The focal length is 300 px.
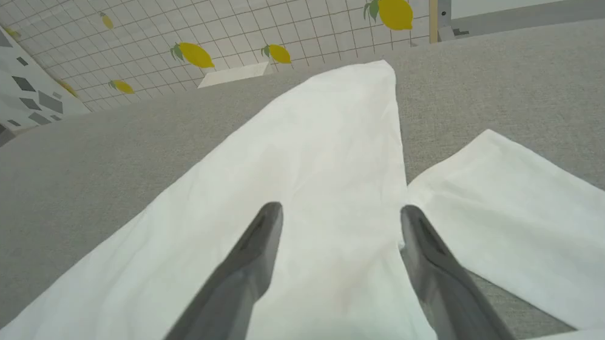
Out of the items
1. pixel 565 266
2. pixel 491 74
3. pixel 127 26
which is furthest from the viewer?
pixel 127 26

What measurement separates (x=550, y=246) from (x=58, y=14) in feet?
4.106

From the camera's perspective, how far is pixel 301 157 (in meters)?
0.237

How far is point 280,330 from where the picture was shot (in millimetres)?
159

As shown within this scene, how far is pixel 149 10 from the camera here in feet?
2.845

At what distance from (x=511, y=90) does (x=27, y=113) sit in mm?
1699

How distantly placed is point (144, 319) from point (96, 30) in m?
1.045

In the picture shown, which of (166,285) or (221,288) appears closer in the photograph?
(221,288)

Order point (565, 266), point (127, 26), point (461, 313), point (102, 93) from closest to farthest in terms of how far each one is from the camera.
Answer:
point (461, 313) < point (565, 266) < point (127, 26) < point (102, 93)

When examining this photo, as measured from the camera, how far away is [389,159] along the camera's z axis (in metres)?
0.211

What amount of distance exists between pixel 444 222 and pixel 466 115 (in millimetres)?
100

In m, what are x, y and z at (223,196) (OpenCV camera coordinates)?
(-0.060, 0.021, 0.235)

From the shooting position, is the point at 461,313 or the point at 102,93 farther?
the point at 102,93

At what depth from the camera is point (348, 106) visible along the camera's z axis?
260mm

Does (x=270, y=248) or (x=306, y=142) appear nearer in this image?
(x=270, y=248)

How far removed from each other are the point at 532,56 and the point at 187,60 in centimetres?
94.3

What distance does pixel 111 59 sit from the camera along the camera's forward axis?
3.359ft

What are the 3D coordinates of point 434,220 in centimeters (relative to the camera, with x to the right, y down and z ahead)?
(7.9, 3.0, 17.1)

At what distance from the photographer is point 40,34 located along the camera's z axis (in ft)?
3.260

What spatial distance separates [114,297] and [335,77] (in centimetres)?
25.0

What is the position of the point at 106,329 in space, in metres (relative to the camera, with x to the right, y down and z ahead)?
(-0.125, 0.102, 0.194)

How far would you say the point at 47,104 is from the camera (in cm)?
124.8

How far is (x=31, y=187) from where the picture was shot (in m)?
0.361
